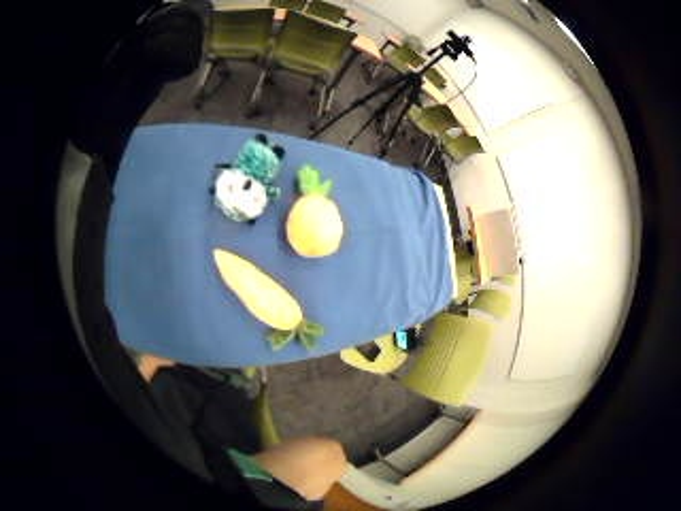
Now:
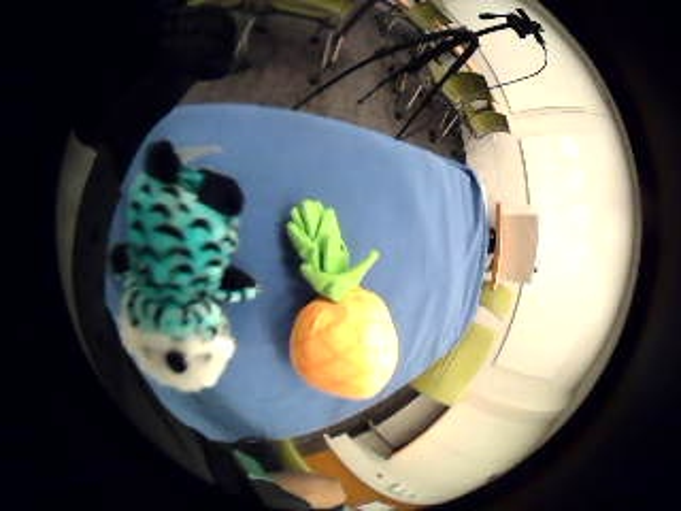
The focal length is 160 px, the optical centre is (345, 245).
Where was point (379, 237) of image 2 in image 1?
[338, 195]
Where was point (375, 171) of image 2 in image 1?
[335, 166]
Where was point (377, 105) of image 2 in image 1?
[365, 144]
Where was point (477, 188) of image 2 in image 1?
[425, 185]
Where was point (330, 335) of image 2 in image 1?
[307, 210]
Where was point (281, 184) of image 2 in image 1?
[293, 166]
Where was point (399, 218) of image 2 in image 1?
[349, 188]
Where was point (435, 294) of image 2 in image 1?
[389, 244]
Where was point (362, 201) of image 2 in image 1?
[328, 177]
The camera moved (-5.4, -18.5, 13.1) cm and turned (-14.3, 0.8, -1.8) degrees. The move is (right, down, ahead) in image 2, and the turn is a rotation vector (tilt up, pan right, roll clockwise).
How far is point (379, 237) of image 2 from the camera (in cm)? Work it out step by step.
In image 1: (338, 195)
Lens distortion: small
Without the rotation = (338, 195) rotated by (14.3, -0.8, 1.8) degrees = (337, 146)
Parallax in y = 146 − 237 = -91 px
Pixels from centre = 146 − 245 = -99 px
Depth = (focal length × move down − pixels from centre × move ahead) ÷ parallax = (160 × (-18.5) − (-99) × 13.1) ÷ (-91) = (-2960 − (-1296.9)) ÷ (-91) = -1663.1 ÷ (-91) = 18.3 cm
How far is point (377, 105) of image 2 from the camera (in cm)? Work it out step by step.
In image 1: (365, 144)
Lens distortion: too large to triangulate
Estimated depth ≈ 107.0 cm
